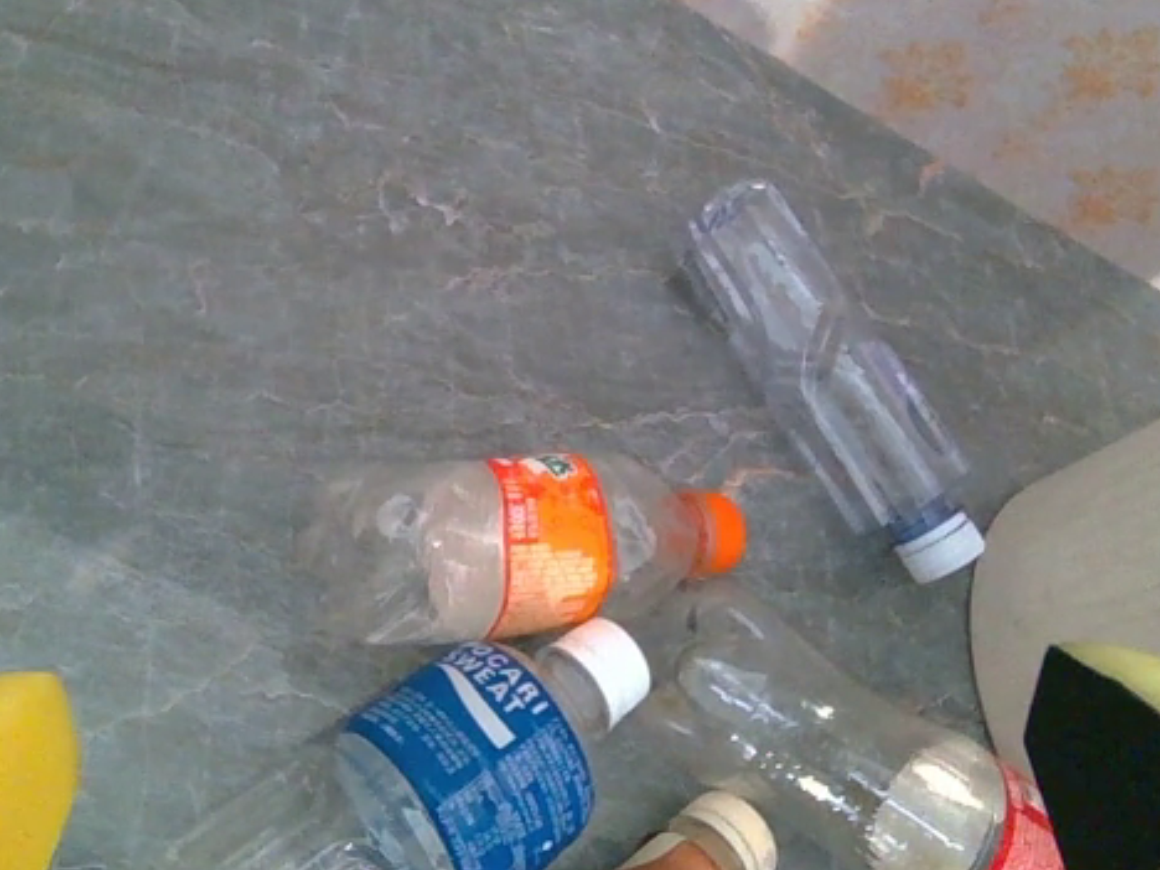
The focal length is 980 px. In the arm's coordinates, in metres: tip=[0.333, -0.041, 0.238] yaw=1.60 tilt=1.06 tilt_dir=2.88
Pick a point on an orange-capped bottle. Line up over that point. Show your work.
Orange-capped bottle: at (524, 546)
Spot straight below the gripper: (205, 834)
Offset right in the picture ≈ 0.076 m
Offset up in the picture ≈ 0.078 m
Picture right, in the arm's axes = (cos(yaw), sin(yaw)) = (cos(1.60), sin(1.60)) = (-0.029, 1.000)
Picture up, in the arm's axes = (-sin(yaw), cos(yaw)) = (-1.000, -0.029)
Move = offset right * picture right + offset up * picture up = 0.076 * (-0.029, 1.000) + 0.078 * (-1.000, -0.029) = (-0.080, 0.074) m
Target = tip + move = (0.333, -0.041) + (-0.080, 0.074) = (0.253, 0.033) m
Length of the move = sqrt((-0.080)^2 + 0.074^2) = 0.109 m
Already lined up (within 0.02 m)? 0.109 >= 0.02, so no
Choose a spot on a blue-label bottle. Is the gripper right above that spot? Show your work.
Blue-label bottle: at (449, 769)
Spot straight below the gripper: (205, 834)
Offset right in the picture ≈ 0.052 m
Offset up in the picture ≈ 0.013 m
Picture right, in the arm's axes = (cos(yaw), sin(yaw)) = (cos(1.60), sin(1.60)) = (-0.029, 1.000)
Picture up, in the arm's axes = (-sin(yaw), cos(yaw)) = (-1.000, -0.029)
Move = offset right * picture right + offset up * picture up = 0.052 * (-0.029, 1.000) + 0.013 * (-1.000, -0.029) = (-0.015, 0.052) m
Target = tip + move = (0.333, -0.041) + (-0.015, 0.052) = (0.318, 0.011) m
Length of the move = sqrt((-0.015)^2 + 0.052^2) = 0.054 m
Lined up (within 0.02 m)? 0.054 >= 0.02, so no
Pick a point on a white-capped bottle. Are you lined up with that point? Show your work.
White-capped bottle: at (821, 360)
Spot straight below the gripper: (205, 834)
Offset right in the picture ≈ 0.215 m
Offset up in the picture ≈ 0.179 m
Picture right, in the arm's axes = (cos(yaw), sin(yaw)) = (cos(1.60), sin(1.60)) = (-0.029, 1.000)
Picture up, in the arm's axes = (-sin(yaw), cos(yaw)) = (-1.000, -0.029)
Move = offset right * picture right + offset up * picture up = 0.215 * (-0.029, 1.000) + 0.179 * (-1.000, -0.029) = (-0.185, 0.210) m
Target = tip + move = (0.333, -0.041) + (-0.185, 0.210) = (0.148, 0.169) m
Length of the move = sqrt((-0.185)^2 + 0.210^2) = 0.280 m
Lined up (within 0.02 m)? 0.280 >= 0.02, so no
